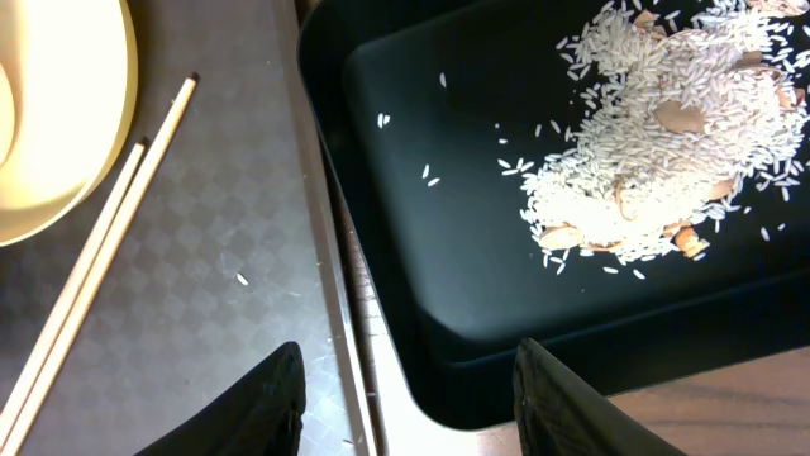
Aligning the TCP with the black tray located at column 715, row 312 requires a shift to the right.
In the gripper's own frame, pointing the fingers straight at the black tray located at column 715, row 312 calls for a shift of 14.9 cm to the right and 4.6 cm down.
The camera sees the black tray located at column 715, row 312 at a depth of 19.3 cm.
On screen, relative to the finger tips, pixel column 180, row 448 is lower.
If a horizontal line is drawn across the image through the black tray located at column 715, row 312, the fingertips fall below it.
